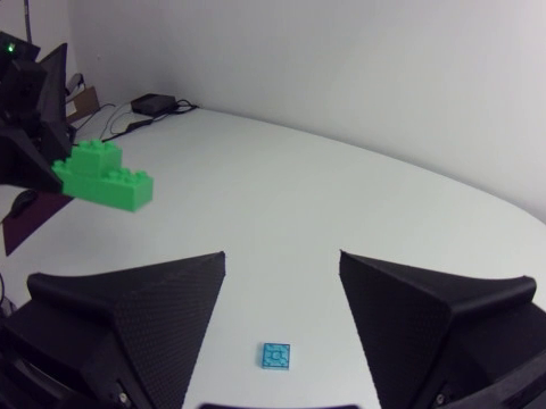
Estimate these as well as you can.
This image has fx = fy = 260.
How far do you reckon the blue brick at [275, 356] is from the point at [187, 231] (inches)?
11.0 in
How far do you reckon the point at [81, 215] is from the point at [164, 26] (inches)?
31.7 in
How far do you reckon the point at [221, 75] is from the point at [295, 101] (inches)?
11.8 in
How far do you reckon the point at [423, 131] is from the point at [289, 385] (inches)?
23.4 in
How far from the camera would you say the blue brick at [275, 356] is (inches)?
10.5 in
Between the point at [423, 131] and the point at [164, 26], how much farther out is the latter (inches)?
10.7 in
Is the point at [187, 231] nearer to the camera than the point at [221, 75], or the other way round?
the point at [187, 231]
